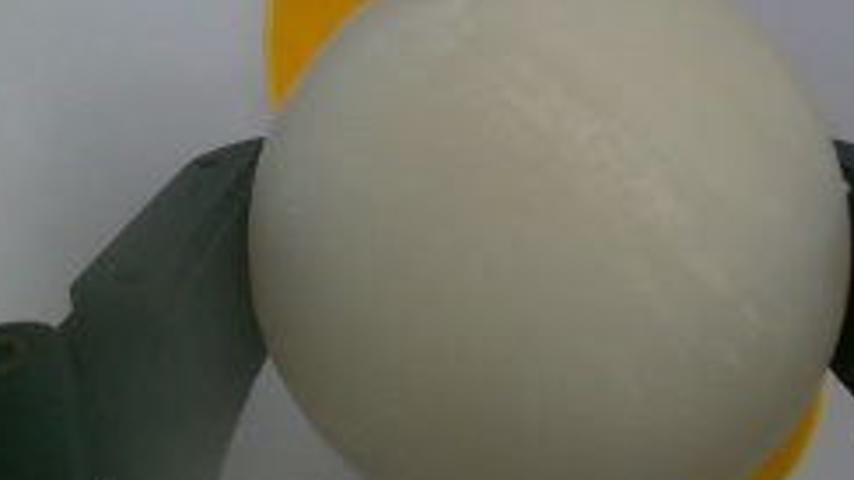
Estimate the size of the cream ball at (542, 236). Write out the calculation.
True span ≈ 6.2 cm
Edges: (338, 32), (764, 458)
Span in pixels = √((764 - 338)² + (458 - 32)²) = 602 px
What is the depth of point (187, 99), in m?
0.201
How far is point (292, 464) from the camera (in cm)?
17.8
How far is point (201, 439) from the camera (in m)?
0.071
